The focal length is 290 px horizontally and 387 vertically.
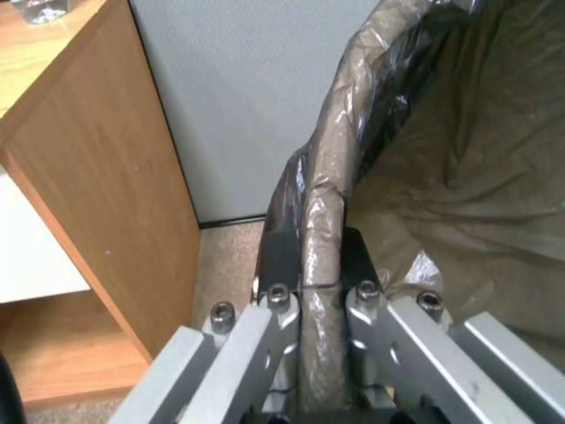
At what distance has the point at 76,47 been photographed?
1.058ft

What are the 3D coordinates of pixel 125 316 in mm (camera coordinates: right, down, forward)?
(-211, 103, 387)

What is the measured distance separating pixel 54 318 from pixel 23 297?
0.29 metres

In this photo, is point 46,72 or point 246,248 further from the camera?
point 246,248

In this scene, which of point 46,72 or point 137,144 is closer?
point 46,72

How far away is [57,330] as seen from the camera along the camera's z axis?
0.56 m

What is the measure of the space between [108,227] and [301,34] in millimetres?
369

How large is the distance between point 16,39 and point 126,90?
0.13 meters

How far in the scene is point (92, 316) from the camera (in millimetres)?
570

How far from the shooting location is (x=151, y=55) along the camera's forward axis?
0.51 m

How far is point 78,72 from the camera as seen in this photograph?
12.77 inches

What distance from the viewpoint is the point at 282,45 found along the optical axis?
0.49m

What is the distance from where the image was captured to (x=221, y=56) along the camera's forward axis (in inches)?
19.96

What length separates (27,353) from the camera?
21.16 inches

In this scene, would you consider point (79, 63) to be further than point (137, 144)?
No

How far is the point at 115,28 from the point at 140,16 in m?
0.08

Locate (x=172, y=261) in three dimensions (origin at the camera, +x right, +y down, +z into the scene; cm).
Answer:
(-21.1, 6.7, 56.0)
